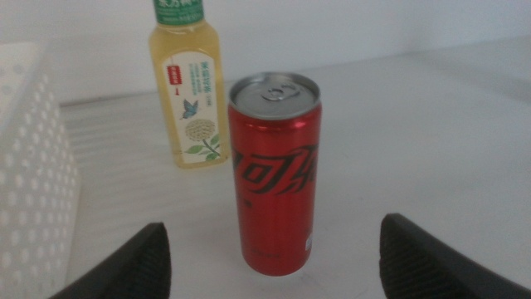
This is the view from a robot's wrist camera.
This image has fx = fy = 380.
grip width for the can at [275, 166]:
5.2 cm.
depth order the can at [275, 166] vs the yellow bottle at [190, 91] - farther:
The yellow bottle.
